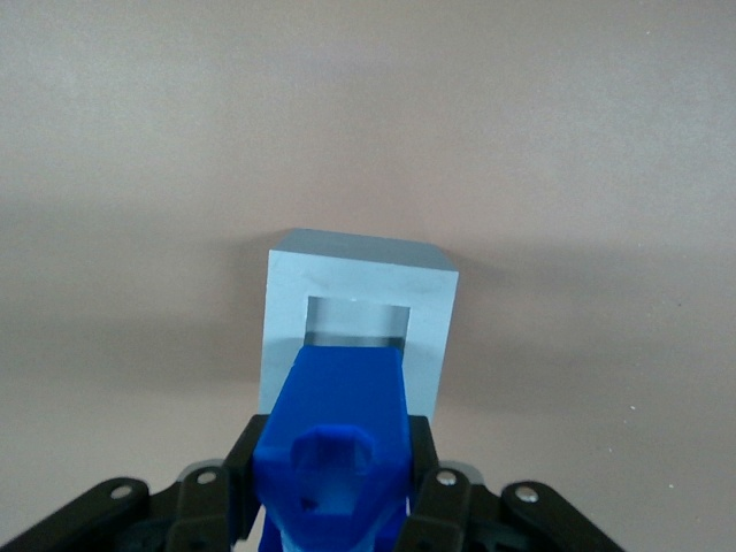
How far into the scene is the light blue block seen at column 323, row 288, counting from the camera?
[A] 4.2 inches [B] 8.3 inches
[B]

